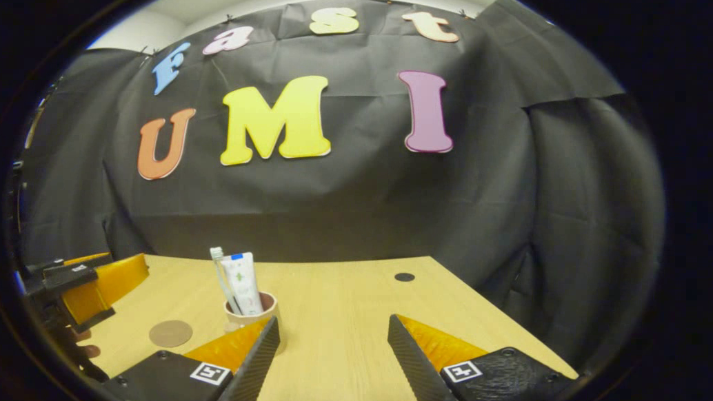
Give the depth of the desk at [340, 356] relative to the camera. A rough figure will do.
0.25 m.
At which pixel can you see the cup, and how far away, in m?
[250, 311], 0.24 m
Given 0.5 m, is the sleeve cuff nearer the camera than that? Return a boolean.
Sleeve cuff not visible.
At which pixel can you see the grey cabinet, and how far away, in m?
Not in this picture.
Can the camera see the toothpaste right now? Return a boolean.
True
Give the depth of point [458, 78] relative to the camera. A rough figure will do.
0.59 m.
